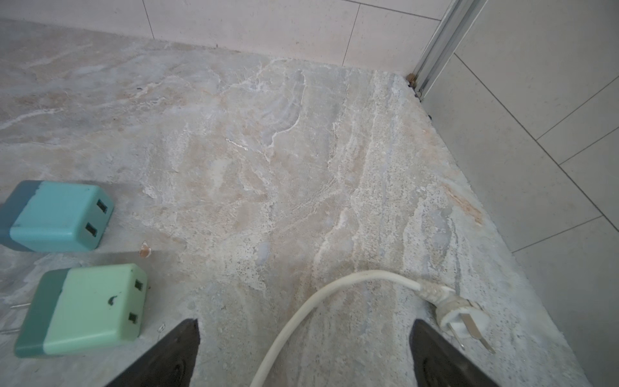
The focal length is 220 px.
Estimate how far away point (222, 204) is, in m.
0.194
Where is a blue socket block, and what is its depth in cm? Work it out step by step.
Position in the image: (54, 216)
Endpoints: (54, 251), (58, 182)
Size in pixels = √((58 - 54)² + (251 - 182)²) = 69 px
True size ≈ 4.4 cm
Depth = focal length × true size / size in pixels = 220 × 4.4 / 69 = 14.0 cm
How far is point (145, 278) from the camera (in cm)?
14.8
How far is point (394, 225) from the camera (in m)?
0.215
